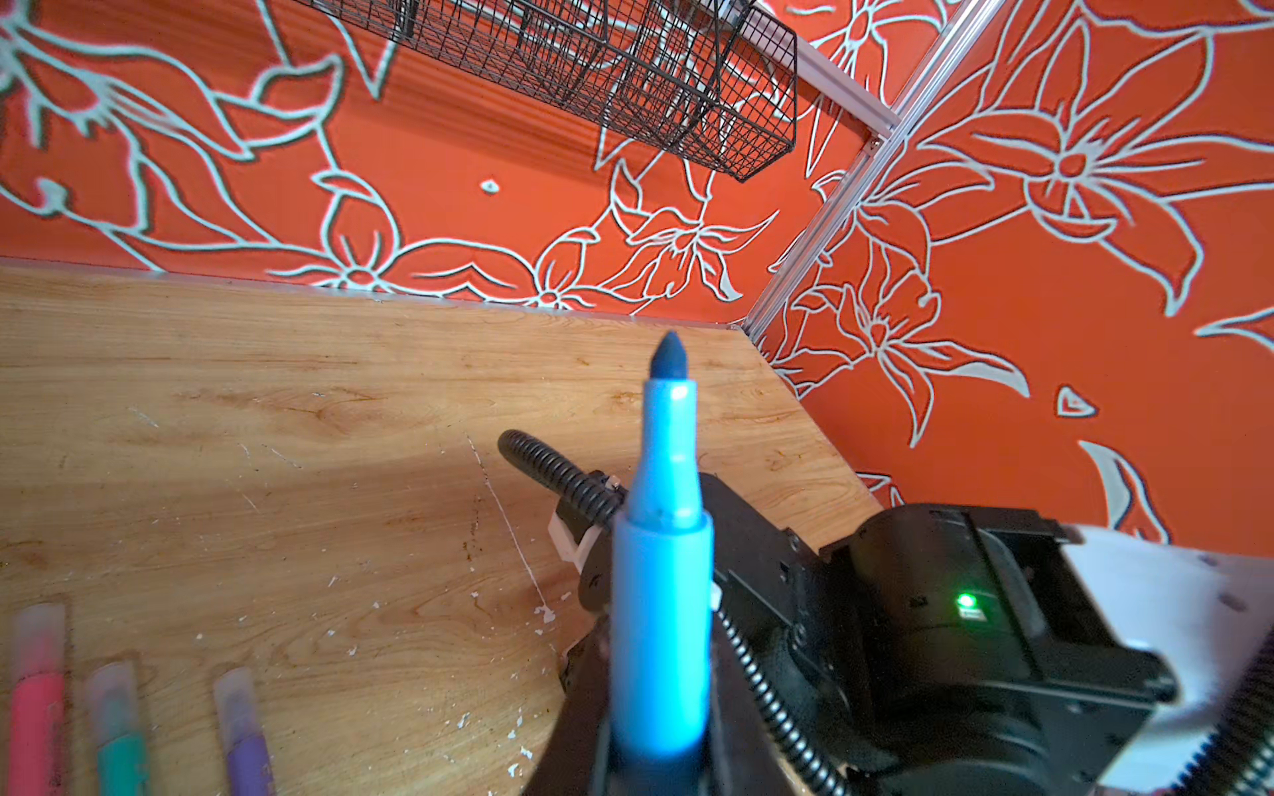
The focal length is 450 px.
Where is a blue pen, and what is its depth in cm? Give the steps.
Position in the image: (661, 565)
Opposite edges: (612, 561), (712, 563)
Apparent size = √((712 - 612)² + (563 - 561)²) = 100 px
Actual size ≈ 1.4 cm
Distance = focal length · actual size / apparent size = 450 · 1.4 / 100 = 6.3 cm
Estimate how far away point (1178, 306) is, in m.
0.503
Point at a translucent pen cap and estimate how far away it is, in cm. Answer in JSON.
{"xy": [121, 684], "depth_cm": 23.0}
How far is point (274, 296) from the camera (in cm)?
43.7
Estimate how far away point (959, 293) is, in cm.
66.7
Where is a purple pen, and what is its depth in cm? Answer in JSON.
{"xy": [249, 772], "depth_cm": 22.5}
